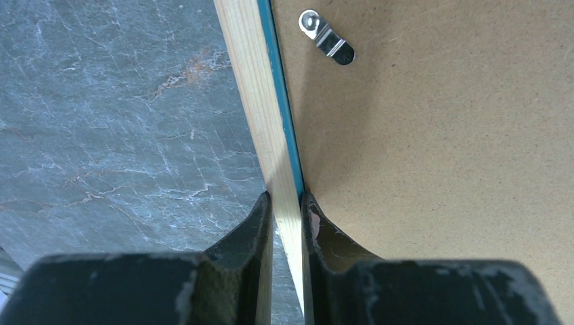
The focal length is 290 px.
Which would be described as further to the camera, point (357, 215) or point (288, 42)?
point (357, 215)

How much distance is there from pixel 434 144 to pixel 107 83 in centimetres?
16.1

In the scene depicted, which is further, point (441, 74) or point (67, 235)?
point (67, 235)

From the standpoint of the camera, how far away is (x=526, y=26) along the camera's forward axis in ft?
0.305

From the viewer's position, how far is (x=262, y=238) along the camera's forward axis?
89 mm

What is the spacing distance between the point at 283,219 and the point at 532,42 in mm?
132

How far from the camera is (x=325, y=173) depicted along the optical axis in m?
0.148

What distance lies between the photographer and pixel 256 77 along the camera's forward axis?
120 millimetres

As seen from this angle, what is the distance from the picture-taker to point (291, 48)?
0.114 metres

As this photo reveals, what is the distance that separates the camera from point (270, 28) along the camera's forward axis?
110mm

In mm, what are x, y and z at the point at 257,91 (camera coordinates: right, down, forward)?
(-14, -30, 124)

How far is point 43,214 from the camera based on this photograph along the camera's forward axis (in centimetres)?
25.3

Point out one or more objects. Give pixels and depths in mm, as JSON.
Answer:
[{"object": "small silver metal turn clip", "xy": [327, 39], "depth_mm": 109}]

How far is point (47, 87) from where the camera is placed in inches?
6.27

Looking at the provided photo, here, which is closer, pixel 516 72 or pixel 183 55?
pixel 516 72

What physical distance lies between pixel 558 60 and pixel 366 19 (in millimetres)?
65

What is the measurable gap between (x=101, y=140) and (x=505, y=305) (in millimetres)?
203

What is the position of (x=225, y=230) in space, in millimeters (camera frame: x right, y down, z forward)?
(-46, 47, 203)
